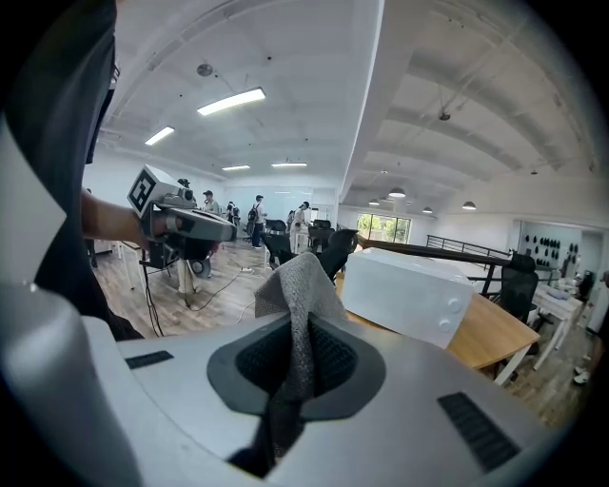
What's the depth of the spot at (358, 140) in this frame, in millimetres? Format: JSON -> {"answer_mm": 1503}
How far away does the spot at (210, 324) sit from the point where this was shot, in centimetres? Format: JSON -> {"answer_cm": 128.4}
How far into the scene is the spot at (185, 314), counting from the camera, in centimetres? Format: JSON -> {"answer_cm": 132.9}
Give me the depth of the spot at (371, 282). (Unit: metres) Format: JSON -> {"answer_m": 0.512}
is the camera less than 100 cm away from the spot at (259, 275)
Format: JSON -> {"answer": false}
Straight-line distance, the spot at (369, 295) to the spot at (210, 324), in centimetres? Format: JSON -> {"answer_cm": 163.1}
